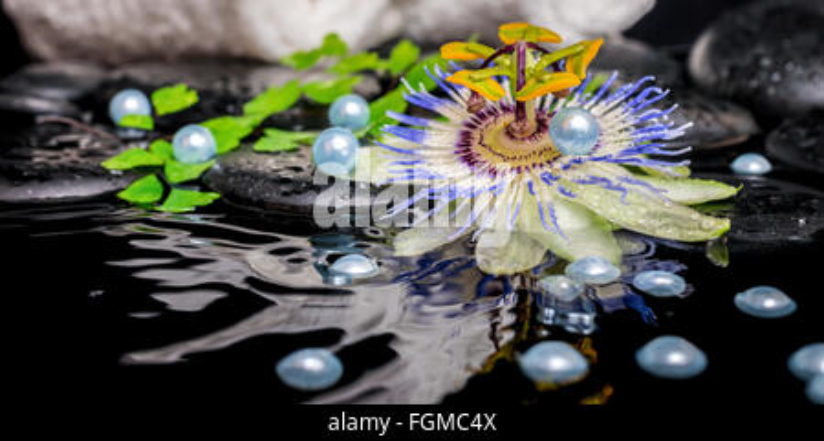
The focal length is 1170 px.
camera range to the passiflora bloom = 26.7 cm.
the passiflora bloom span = 8.0 cm.
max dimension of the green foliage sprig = 9.7 cm.
